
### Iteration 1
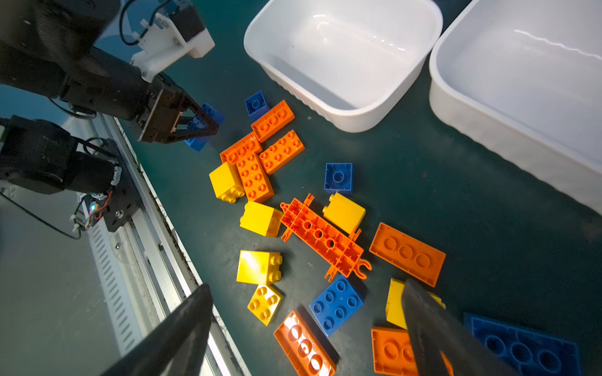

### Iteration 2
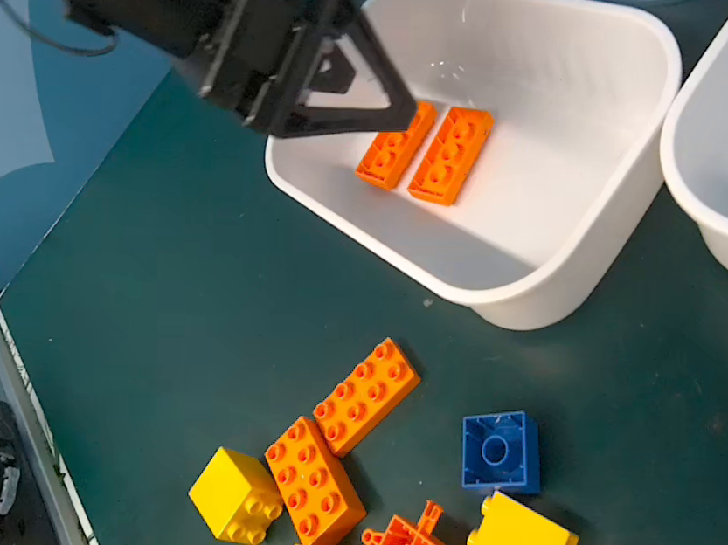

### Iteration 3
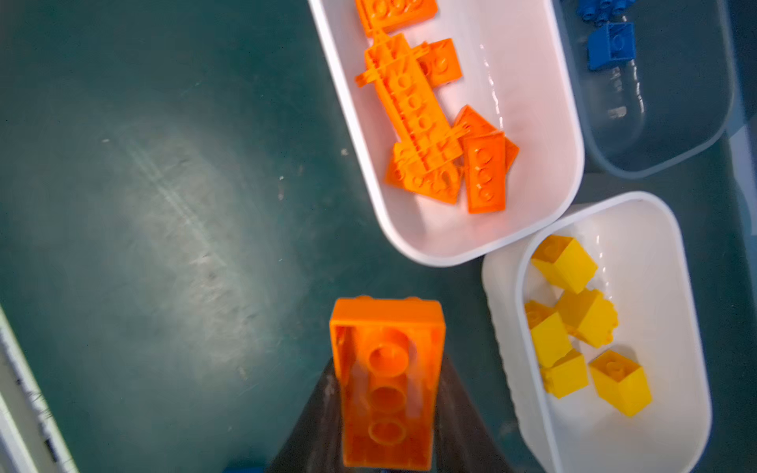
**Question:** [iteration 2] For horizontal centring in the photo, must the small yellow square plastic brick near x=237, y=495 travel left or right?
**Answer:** right

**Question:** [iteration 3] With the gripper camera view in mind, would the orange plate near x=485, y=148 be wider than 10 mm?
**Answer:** yes

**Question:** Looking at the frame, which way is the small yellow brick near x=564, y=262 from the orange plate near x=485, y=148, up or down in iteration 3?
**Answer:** down

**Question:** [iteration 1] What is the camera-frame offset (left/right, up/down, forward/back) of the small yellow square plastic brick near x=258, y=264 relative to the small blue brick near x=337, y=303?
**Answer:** left: 86 mm; up: 27 mm; forward: 26 mm

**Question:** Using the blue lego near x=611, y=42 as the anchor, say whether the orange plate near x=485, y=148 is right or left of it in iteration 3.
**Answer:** left

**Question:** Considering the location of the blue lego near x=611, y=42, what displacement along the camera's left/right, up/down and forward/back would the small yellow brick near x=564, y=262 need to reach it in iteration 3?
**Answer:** right: 57 mm; up: 197 mm; forward: 16 mm

